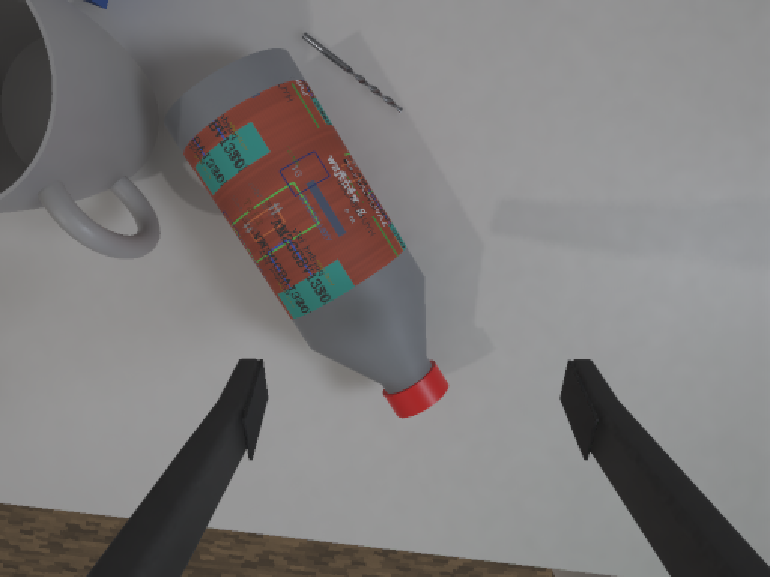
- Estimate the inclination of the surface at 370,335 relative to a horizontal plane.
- Approx. 29°
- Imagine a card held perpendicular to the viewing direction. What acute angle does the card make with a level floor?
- Approx. 10°
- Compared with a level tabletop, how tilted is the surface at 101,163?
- Approx. 87°
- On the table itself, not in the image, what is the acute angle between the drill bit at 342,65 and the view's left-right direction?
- Approx. 37°
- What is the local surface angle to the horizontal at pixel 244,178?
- Approx. 16°
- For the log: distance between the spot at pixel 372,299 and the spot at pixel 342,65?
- Approx. 5 in
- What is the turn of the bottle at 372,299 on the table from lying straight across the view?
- Approx. 59°
